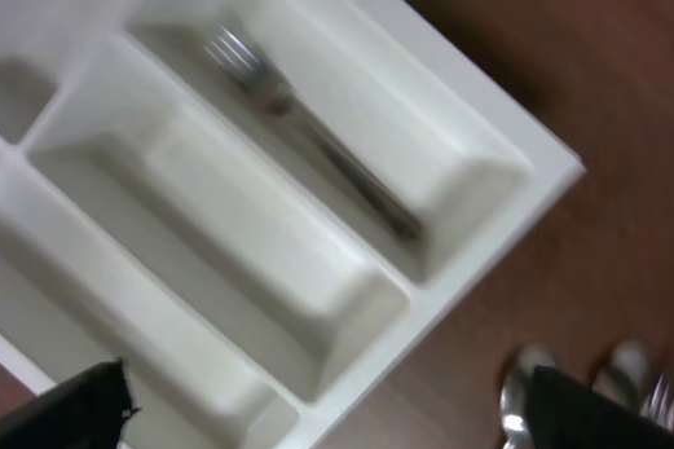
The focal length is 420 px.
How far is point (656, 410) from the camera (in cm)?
29.6
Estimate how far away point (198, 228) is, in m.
0.307
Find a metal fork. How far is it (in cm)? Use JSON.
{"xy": [263, 82], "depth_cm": 29.3}
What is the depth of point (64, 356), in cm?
29.8
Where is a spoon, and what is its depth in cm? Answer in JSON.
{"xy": [510, 413], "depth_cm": 30.4}
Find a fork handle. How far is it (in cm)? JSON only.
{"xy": [369, 186], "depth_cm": 29.4}
